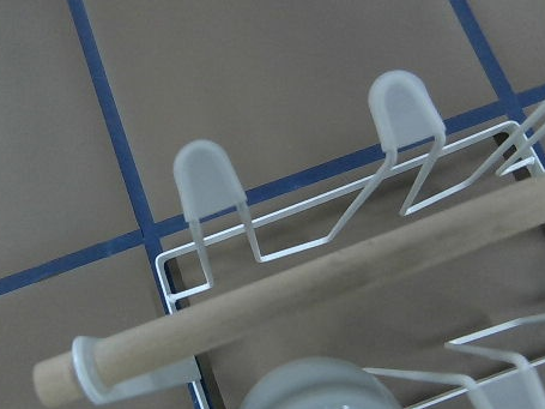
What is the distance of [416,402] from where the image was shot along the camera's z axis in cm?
30.4

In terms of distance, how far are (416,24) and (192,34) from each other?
0.15 metres

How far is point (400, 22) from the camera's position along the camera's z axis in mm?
367

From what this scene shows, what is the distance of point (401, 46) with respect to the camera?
36.2cm

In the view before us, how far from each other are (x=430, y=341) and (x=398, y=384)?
0.100 ft

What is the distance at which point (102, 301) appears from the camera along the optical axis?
33.0cm

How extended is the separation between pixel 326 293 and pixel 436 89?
9.45 inches

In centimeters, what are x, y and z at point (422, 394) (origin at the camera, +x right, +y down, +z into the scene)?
(8.3, 10.5, 30.5)

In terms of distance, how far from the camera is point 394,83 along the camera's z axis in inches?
7.07

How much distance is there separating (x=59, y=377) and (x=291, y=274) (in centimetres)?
7.0

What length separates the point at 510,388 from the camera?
0.16m

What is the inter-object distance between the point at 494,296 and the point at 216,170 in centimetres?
21.0

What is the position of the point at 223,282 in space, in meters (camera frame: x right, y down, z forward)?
(-0.029, 0.046, 0.328)

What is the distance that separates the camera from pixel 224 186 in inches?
7.00

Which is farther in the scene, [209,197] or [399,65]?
[399,65]

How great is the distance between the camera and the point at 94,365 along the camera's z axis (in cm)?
14.9

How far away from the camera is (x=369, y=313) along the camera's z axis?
0.32 m

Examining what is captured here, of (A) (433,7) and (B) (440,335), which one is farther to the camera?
(A) (433,7)

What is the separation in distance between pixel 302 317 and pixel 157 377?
11.7 centimetres

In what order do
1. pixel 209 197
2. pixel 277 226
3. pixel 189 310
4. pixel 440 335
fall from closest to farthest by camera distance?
1. pixel 189 310
2. pixel 209 197
3. pixel 440 335
4. pixel 277 226

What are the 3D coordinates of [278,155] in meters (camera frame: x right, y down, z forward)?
(0.004, -0.031, 0.347)

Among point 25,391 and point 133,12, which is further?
point 133,12

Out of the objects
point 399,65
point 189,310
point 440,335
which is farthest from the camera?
point 399,65
